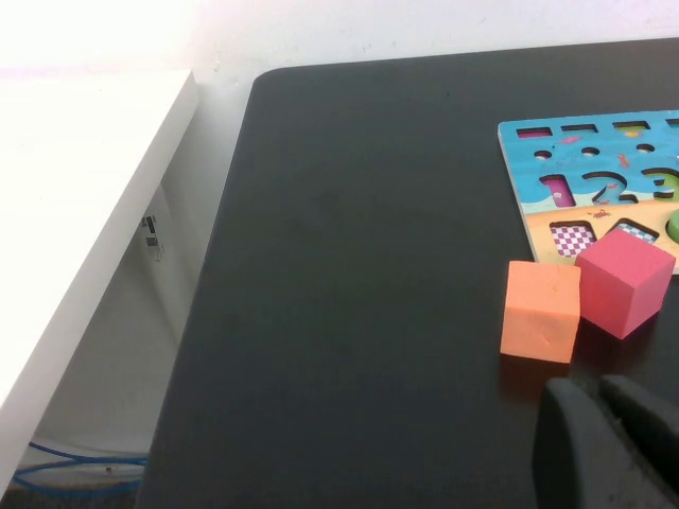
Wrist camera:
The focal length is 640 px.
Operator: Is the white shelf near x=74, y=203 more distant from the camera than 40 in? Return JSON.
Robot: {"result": false}
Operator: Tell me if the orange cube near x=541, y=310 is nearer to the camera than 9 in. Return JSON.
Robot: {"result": false}
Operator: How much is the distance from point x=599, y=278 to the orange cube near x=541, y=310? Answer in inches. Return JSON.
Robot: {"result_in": 1.6}
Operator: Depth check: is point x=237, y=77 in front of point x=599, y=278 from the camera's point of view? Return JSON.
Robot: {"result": false}
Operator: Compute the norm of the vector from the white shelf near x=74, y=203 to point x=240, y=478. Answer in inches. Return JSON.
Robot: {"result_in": 10.0}
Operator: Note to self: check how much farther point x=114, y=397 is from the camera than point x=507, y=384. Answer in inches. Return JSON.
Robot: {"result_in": 21.8}
